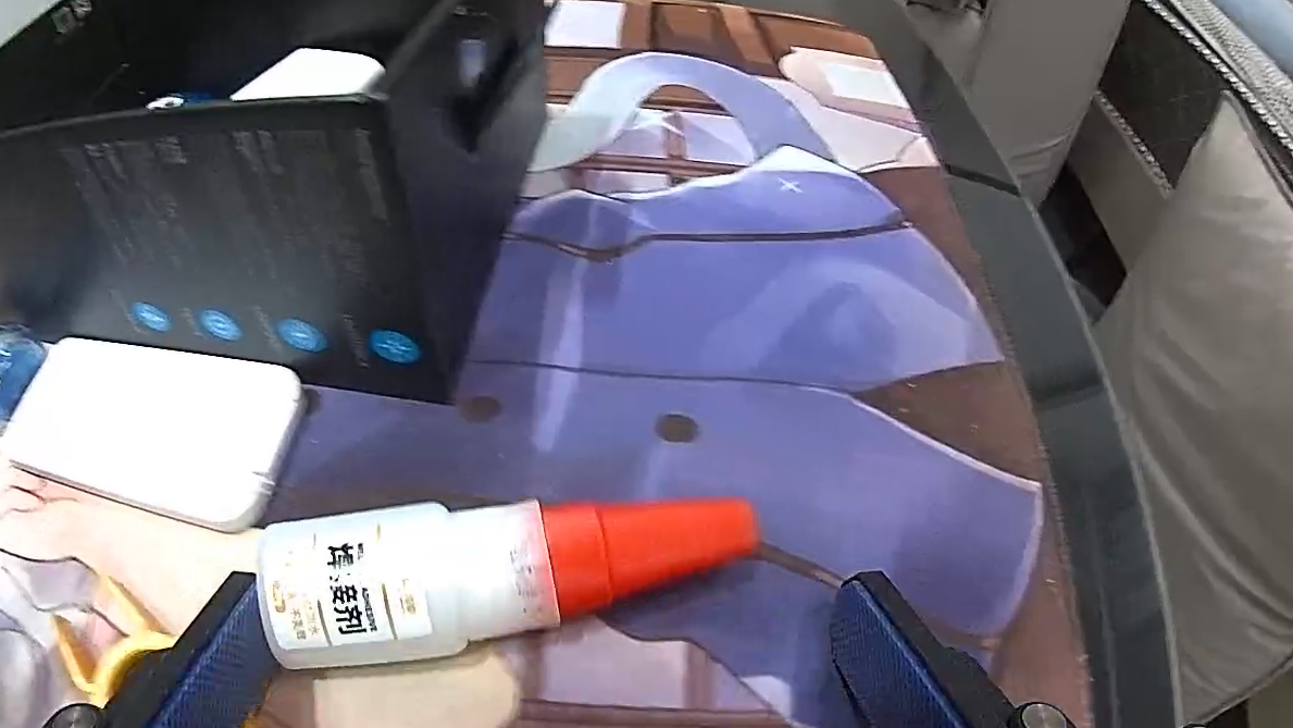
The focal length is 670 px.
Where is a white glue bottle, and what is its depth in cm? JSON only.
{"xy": [402, 582], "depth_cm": 9.9}
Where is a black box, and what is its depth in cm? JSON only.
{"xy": [330, 238], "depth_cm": 10.8}
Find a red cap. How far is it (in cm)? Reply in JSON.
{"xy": [608, 553], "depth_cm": 10.3}
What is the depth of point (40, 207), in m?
0.110
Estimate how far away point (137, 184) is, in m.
0.102
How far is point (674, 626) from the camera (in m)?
0.115
